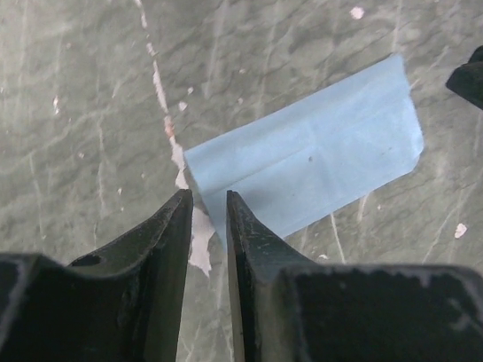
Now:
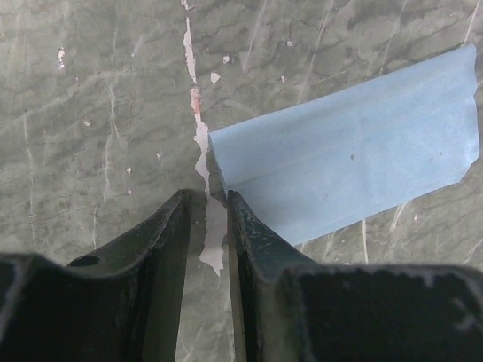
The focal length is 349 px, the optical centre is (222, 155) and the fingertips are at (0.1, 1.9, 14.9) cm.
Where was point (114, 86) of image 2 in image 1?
[101, 122]
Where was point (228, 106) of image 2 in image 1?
[197, 128]
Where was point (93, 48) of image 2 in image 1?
[81, 94]
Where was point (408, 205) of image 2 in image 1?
[370, 196]
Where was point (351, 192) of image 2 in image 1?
[315, 190]
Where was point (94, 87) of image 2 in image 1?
[84, 125]
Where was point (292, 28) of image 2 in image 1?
[242, 59]
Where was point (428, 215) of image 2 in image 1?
[390, 203]
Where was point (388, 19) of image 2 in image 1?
[323, 42]
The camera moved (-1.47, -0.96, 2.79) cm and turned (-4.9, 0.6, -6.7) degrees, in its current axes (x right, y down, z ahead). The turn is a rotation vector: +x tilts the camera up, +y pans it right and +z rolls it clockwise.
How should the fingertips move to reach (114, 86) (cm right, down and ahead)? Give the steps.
In image 1: (101, 122)
Lens distortion: small, but the shift is too small to rely on once the turn is undone
Depth ≈ 13.5 cm
Right of the camera = (x - centre x) * depth / focal length = (114 - 222) * 13.5 / 349 = -4.2 cm
Down from the camera = (y - centre y) * depth / focal length = (86 - 155) * 13.5 / 349 = -2.7 cm
From the fingertips = (right, down, depth) - fingertips = (-4.2, -2.7, 13.5) - (0.1, 1.9, 14.9) = (-4.3, -4.6, -1.4) cm
Would the fingertips close on that exact spot? no
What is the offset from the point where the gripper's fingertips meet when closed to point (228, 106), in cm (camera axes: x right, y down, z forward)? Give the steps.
In image 1: (197, 128)
Lens distortion: small
With the camera's turn undone = (197, 128) rotated by (4.9, -0.6, 6.7) degrees = (198, 95)
Shift in x = 198 - 228 = -30 px
Pixels from centre = 198 - 222 = -24 px
Depth = (focal length * move right - pixels from centre * move ahead) / shift = (349 * (-1.47) - (-24) * 2.79) / (-30) = (-513.03 - (-66.96)) / (-30) = -446.07 / (-30) = 14.9 cm
Right of the camera = (x - centre x) * depth / focal length = (228 - 222) * 14.9 / 349 = 0.3 cm
Down from the camera = (y - centre y) * depth / focal length = (106 - 155) * 14.9 / 349 = -2.1 cm
From the fingertips = (right, down, depth) - fingertips = (0.3, -2.1, 14.9) - (0.1, 1.9, 14.9) = (0.2, -4.0, 0.0) cm
Would the fingertips close on that exact spot? no
